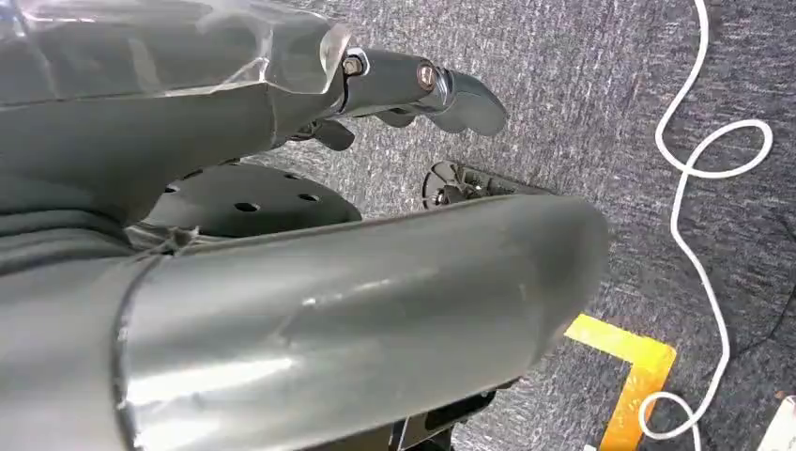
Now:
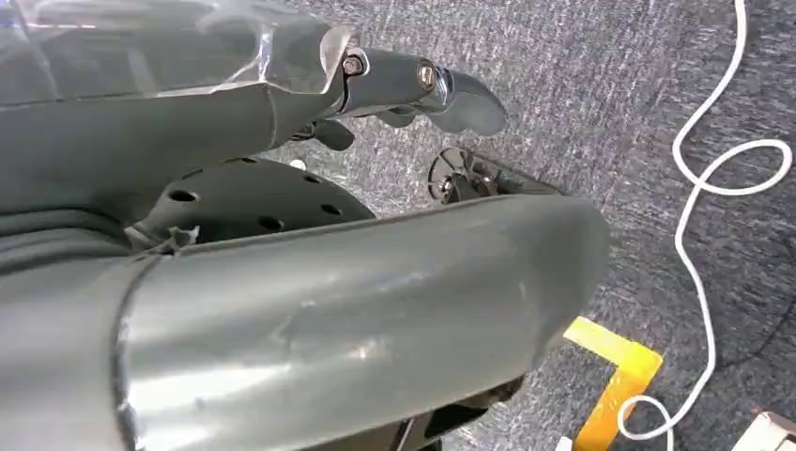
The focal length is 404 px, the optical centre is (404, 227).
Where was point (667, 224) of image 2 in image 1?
[661, 213]
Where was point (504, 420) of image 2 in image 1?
[524, 434]
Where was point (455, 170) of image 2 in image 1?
[447, 183]
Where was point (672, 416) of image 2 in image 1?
[695, 411]
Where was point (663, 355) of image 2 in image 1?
[676, 347]
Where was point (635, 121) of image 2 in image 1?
[615, 117]
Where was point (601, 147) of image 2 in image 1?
[586, 146]
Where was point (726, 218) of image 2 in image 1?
[717, 201]
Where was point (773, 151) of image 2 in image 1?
[753, 131]
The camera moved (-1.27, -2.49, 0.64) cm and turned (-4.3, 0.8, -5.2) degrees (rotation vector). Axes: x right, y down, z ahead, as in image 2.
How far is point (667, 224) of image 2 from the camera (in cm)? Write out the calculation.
Same point in image 1: (661, 213)
Lens distortion: small
Without the rotation = (661, 213) rotated by (4.3, -0.8, 5.2) degrees = (656, 206)
Disparity in y = 206 - 224 = -18 px
Pixels from centre = 206 - 227 = -21 px
Depth = (focal length * move down - pixels from centre * move ahead) / disparity = (404 * (-2.49) - (-21) * 0.64) / (-18) = (-1005.96 - (-13.44)) / (-18) = -992.52 / (-18) = 55.1 cm
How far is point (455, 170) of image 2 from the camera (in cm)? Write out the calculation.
Same point in image 1: (447, 183)
Lens distortion: small
Without the rotation = (447, 183) rotated by (4.3, -0.8, 5.2) degrees = (447, 156)
Disparity in y = 156 - 170 = -14 px
Pixels from centre = 156 - 227 = -71 px
Depth = (focal length * move down - pixels from centre * move ahead) / disparity = (404 * (-2.49) - (-71) * 0.64) / (-14) = (-1005.96 - (-45.44)) / (-14) = -960.52 / (-14) = 68.6 cm
